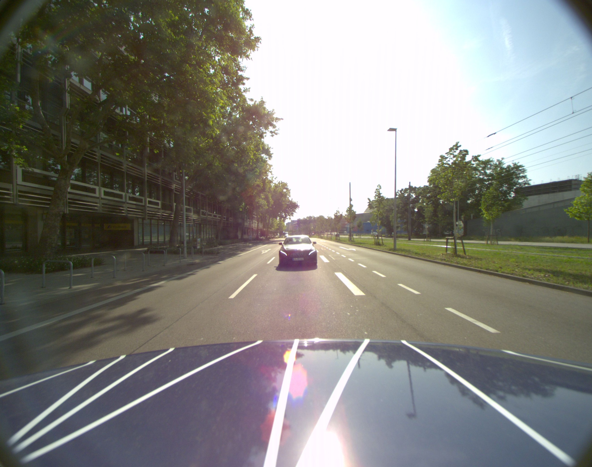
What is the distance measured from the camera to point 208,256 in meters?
16.6

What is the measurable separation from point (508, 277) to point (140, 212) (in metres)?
28.4

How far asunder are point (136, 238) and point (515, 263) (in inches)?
1137

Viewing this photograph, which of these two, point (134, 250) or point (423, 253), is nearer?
point (423, 253)

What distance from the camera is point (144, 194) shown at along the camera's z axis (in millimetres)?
21449

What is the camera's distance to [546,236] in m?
30.8

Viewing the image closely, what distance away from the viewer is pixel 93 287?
7.18 metres

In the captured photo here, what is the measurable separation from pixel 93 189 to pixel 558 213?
56920 mm

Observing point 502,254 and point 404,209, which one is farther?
point 404,209

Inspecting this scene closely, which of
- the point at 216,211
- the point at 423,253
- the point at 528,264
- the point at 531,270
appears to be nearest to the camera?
the point at 531,270

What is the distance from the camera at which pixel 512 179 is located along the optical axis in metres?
50.4

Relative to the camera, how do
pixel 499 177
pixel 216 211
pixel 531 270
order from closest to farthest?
pixel 531 270
pixel 216 211
pixel 499 177

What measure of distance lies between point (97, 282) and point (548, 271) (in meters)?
16.3

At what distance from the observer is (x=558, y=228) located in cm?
3113

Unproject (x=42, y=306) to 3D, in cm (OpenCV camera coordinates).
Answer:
(-652, 181, 531)

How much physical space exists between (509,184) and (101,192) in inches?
3008

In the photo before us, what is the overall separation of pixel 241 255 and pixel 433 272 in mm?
13483

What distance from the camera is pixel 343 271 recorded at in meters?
8.67

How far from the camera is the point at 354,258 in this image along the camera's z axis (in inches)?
509

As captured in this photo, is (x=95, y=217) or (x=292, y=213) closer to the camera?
(x=95, y=217)

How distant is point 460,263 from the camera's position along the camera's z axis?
29.2 ft

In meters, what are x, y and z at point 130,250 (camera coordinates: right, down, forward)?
(-16.28, 1.41, 20.27)

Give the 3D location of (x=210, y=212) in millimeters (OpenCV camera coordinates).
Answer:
(-17802, -4874, 42820)
